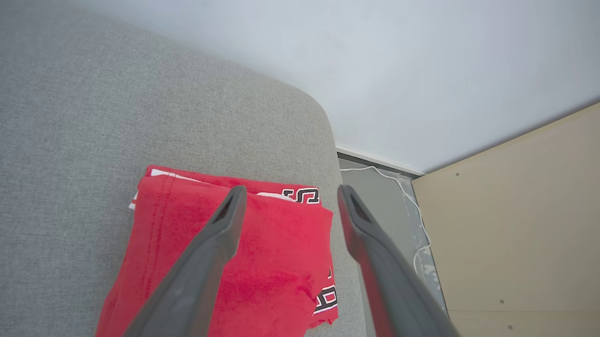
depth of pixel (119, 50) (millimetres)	258
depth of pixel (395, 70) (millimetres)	549
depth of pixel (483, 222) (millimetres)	871
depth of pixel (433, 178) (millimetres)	1046
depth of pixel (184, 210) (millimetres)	159
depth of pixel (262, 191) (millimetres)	265
